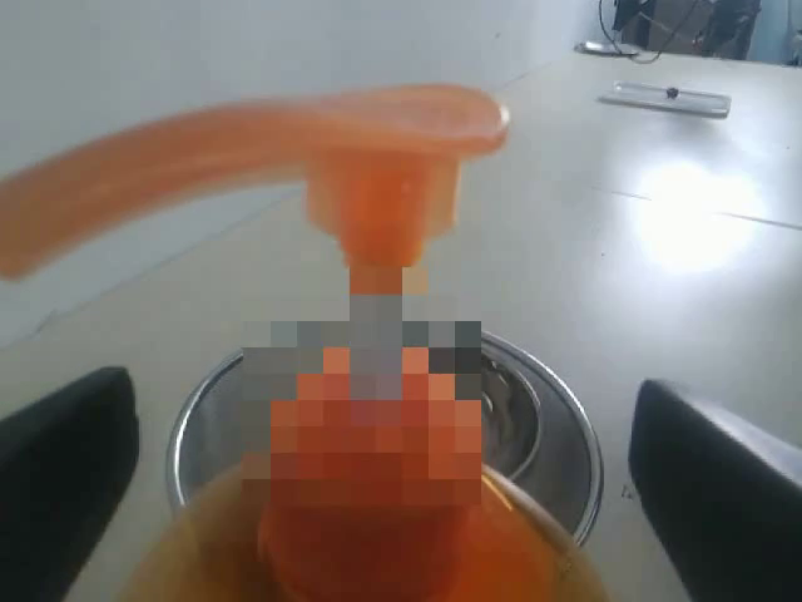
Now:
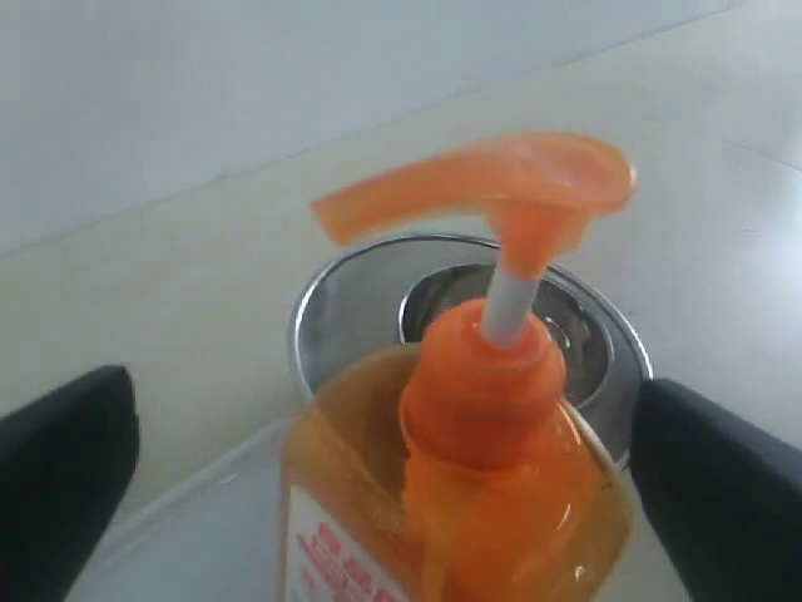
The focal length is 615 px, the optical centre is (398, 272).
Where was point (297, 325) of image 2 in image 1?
[176, 466]
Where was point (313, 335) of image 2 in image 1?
[196, 471]
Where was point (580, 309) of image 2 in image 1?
[493, 363]
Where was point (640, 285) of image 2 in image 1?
[529, 326]
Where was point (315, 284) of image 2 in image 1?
[188, 412]
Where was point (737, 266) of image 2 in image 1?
[606, 288]
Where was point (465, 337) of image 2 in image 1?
moved
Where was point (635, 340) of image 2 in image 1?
[553, 378]
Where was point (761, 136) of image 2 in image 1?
[582, 172]
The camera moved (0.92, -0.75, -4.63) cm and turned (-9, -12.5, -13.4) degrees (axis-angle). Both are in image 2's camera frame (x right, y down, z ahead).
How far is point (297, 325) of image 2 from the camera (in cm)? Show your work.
Match in image 1: (176, 466)
Lens distortion: small
Without the rotation = (176, 466) rotated by (9, 12.5, 13.4) degrees = (298, 320)
Parallax in y = 320 − 325 = -5 px, too small to triangulate
Depth ≈ 38.3 cm
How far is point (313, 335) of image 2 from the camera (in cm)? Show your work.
Match in image 1: (196, 471)
Lens distortion: small
Without the rotation = (196, 471) rotated by (9, 12.5, 13.4) degrees = (314, 329)
Parallax in y = 329 − 335 = -6 px, too small to triangulate
Depth ≈ 39.5 cm
